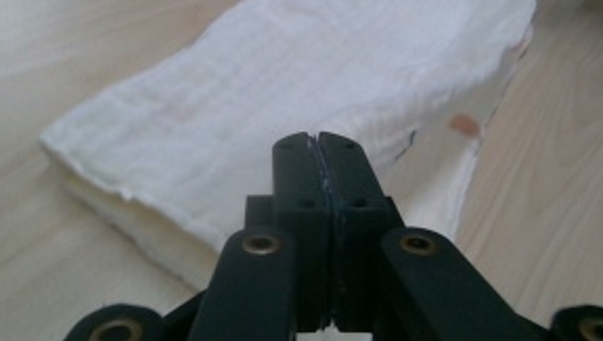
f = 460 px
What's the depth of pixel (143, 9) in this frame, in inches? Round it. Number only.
9
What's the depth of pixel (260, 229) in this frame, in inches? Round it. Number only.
3
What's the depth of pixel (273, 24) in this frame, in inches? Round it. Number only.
9
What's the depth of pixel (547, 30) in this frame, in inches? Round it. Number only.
13
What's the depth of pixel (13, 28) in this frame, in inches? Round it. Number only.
8
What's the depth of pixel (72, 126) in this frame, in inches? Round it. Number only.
6
